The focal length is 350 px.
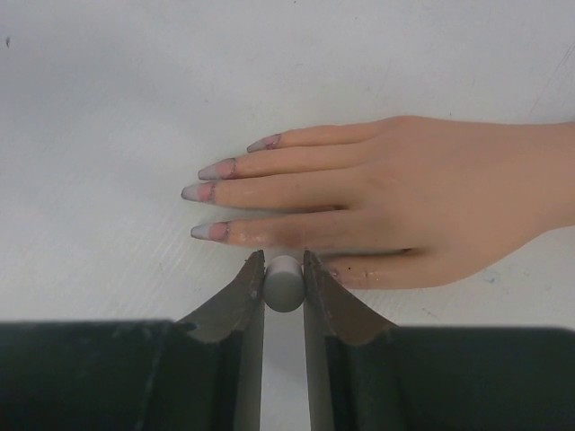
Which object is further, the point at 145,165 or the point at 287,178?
the point at 145,165

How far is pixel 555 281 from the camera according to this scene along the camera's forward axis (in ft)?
0.588

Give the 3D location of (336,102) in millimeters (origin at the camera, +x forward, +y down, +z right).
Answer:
(200, -67, 27)

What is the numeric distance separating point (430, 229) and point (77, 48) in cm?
22.9

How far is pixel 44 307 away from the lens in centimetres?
18.4

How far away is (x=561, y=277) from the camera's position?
0.588 feet

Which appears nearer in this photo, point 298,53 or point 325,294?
point 325,294

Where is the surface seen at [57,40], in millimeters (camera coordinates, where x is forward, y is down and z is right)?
(214, -111, -143)

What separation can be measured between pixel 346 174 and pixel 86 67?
171 mm

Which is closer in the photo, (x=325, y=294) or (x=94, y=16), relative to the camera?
(x=325, y=294)

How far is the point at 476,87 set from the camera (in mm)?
200

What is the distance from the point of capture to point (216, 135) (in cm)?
19.9

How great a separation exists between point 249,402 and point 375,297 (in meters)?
0.123

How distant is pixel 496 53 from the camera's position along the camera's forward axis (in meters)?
0.203

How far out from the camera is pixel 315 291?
3.94 inches

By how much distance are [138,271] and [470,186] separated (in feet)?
0.553

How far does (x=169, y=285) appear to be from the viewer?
184 mm

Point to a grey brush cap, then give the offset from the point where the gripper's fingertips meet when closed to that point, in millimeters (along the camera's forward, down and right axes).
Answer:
(285, 286), offset (-24, 6, 0)
